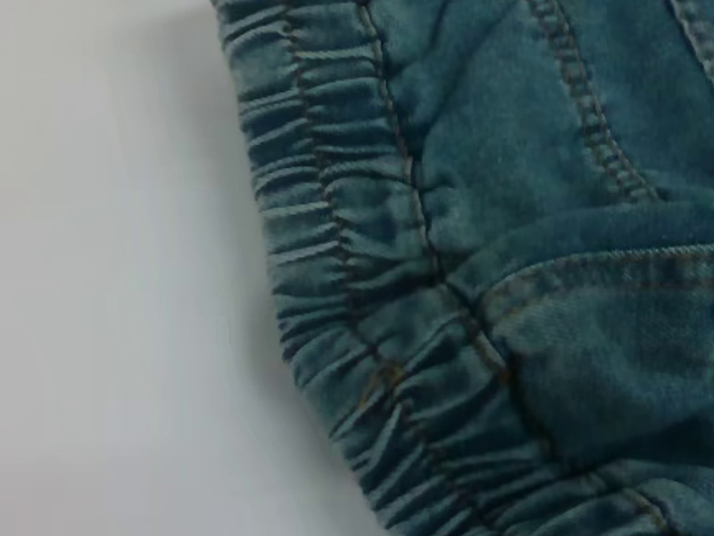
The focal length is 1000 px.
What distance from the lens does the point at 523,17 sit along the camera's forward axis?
0.974 ft

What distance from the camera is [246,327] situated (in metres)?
0.269

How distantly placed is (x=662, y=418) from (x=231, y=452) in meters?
0.107

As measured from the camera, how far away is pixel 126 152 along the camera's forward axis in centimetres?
29.1

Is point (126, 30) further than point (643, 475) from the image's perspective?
Yes

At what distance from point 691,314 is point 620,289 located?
1.9 centimetres

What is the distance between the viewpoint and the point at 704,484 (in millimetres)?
234

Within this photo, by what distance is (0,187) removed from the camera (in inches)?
11.32

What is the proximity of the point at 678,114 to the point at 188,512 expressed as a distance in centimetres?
17.4

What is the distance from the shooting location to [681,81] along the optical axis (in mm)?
292

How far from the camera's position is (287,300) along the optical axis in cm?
26.3

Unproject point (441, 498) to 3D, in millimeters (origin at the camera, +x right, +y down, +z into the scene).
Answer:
(20, 56, 242)

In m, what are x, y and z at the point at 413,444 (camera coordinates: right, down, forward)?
(0.014, 0.043, 0.246)

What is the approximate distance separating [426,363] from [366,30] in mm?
99

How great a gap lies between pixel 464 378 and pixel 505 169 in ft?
0.208

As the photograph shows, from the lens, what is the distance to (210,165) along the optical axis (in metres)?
0.289

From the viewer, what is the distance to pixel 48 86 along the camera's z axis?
30.0 centimetres

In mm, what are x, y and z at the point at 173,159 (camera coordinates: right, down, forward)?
(-52, -31, 290)

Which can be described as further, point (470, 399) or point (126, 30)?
point (126, 30)

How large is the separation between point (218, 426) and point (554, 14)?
0.155 meters
